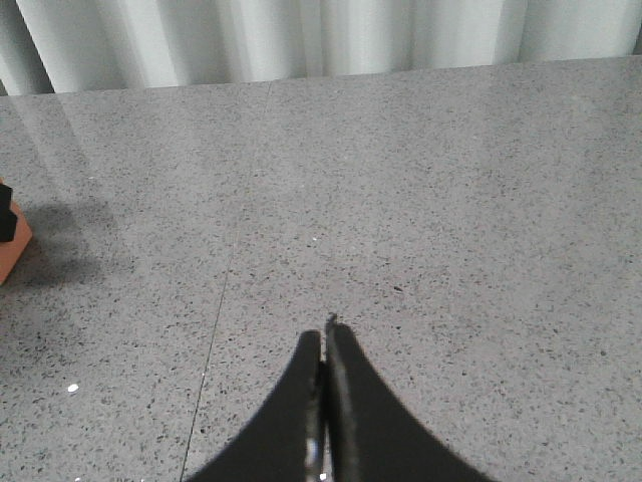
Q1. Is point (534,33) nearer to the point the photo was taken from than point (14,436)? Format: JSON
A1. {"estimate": false}

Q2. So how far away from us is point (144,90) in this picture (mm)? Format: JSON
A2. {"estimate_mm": 625}

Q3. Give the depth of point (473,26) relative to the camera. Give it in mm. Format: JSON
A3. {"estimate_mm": 591}

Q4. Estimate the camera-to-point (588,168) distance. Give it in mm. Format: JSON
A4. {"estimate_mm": 432}

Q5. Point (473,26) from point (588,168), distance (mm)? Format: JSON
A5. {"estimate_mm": 251}

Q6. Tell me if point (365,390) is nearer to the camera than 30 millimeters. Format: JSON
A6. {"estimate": false}

